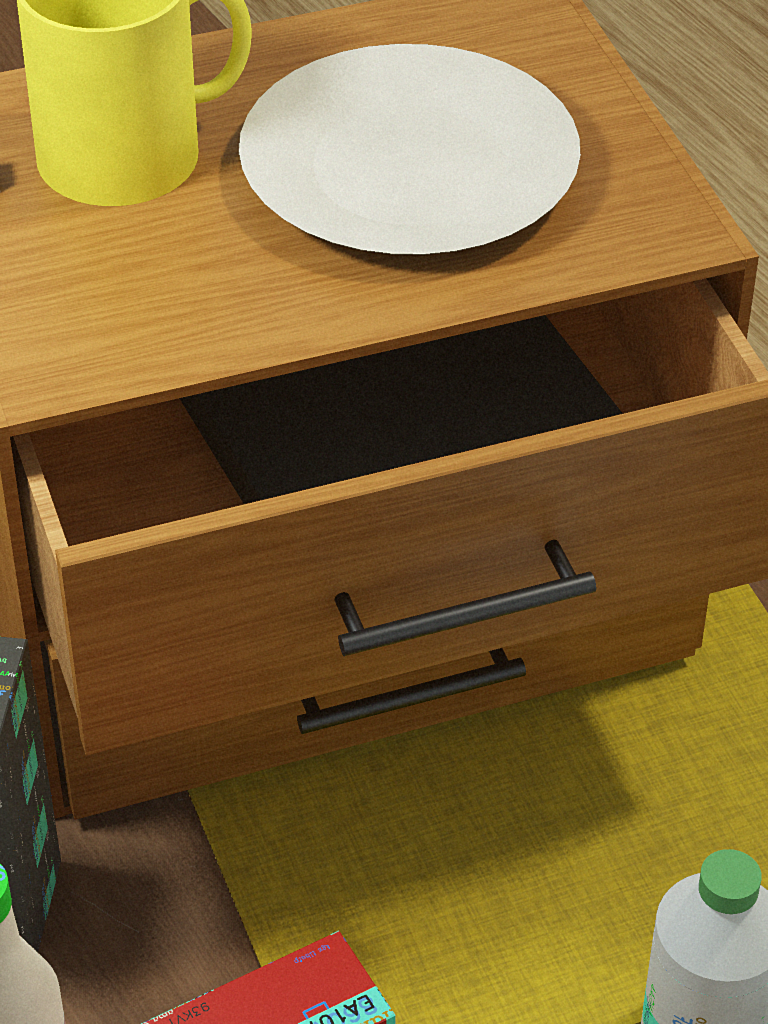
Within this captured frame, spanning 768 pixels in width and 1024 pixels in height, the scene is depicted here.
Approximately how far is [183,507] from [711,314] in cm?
30.9

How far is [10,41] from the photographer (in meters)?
1.956

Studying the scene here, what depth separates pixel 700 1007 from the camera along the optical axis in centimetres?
124.9

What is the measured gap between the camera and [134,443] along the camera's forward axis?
1405mm

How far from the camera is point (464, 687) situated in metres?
1.386

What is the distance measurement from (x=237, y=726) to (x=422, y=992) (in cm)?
18.4

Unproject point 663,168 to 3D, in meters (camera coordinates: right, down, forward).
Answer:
(0.152, -0.187, 1.342)

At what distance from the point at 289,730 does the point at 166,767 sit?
0.074 metres

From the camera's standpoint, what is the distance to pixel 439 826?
4.656 feet

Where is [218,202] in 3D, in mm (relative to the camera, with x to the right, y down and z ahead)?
(-89, -166, 1320)

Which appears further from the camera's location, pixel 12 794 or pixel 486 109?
pixel 486 109

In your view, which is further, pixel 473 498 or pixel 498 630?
pixel 498 630

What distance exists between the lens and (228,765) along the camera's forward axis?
142.2 cm

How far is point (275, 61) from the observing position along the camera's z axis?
1409 mm

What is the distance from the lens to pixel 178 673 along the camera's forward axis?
4.031 ft

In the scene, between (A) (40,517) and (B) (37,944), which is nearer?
(A) (40,517)

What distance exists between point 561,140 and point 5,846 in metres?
0.478
